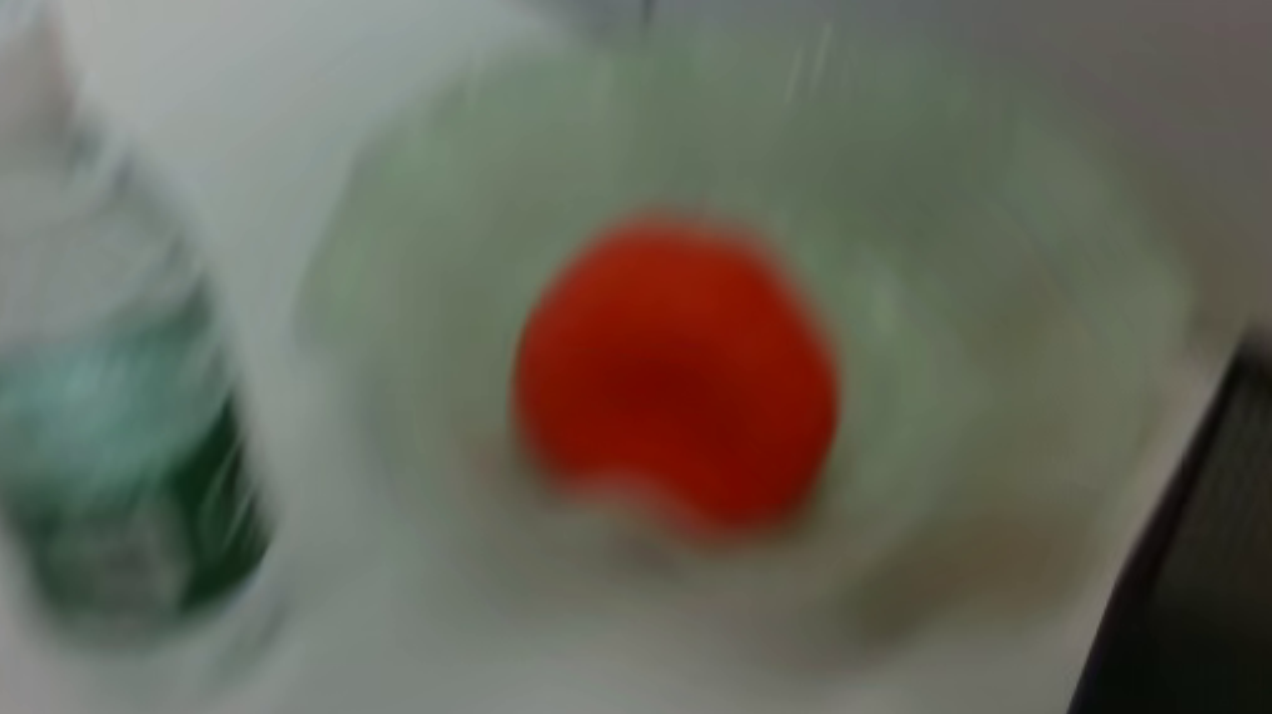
Would you mind estimating how wide the orange at [672, 364] is?
7.9 centimeters
For the log: distance between the bottle at [78, 429] and the orange at [672, 364]?
13.3 centimeters
How far away does the bottle at [78, 429] sit from the point where this was shot?
28.7 centimeters
Of the orange at [672, 364] and the plate at [992, 229], which one is farther from the camera?
the plate
